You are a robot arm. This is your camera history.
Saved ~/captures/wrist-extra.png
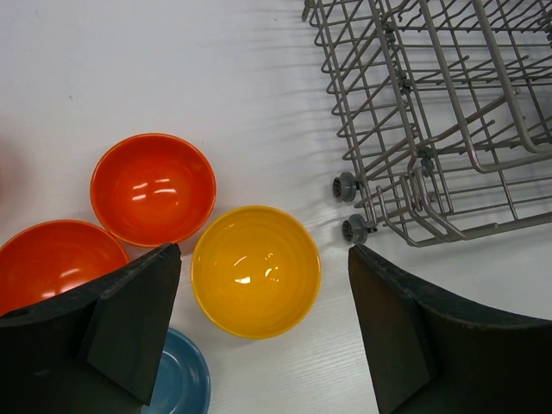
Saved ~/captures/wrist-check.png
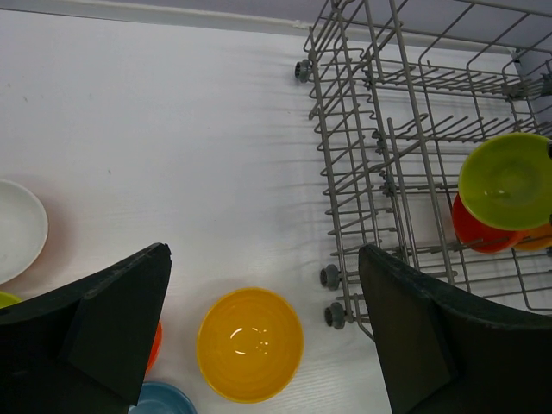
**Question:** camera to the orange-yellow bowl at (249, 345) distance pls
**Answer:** 413 mm

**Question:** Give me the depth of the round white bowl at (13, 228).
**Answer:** 380 mm

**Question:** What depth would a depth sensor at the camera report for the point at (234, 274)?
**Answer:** 447 mm

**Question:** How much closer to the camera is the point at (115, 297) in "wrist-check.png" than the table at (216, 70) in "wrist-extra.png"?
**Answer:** 314 mm

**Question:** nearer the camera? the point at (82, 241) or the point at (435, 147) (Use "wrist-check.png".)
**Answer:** the point at (82, 241)

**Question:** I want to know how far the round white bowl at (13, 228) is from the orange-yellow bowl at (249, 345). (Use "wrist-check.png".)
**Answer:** 305 mm

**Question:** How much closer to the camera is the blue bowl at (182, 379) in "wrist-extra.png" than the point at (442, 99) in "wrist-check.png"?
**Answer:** 290 mm

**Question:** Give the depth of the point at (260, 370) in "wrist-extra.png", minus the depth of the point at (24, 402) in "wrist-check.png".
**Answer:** 272 mm

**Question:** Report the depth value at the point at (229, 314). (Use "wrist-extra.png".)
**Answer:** 316 mm

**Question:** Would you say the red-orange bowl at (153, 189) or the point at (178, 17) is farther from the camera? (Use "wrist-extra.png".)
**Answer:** the point at (178, 17)

